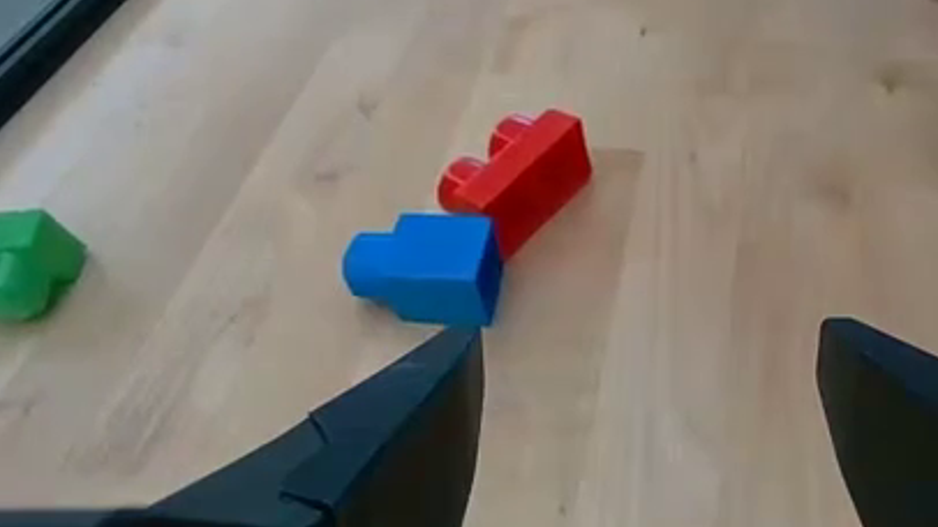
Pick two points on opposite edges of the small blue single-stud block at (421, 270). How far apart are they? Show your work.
Real size ≈ 4.2 cm
Opposite edges: (419, 319), (424, 212)
Size in the image = √((424 − 419)² + (319 − 212)²) = 107 px
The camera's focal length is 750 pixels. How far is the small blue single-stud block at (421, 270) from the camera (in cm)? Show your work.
Depth = focal length × real size / size in the image = 750 × 4.2 / 107 = 29.4 cm
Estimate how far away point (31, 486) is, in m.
0.271
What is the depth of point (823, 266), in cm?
30.4
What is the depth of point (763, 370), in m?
0.277
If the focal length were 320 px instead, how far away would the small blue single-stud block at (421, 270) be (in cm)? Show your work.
Depth = focal length × real size / size in the image = 320 × 4.2 / 107 = 12.6 cm
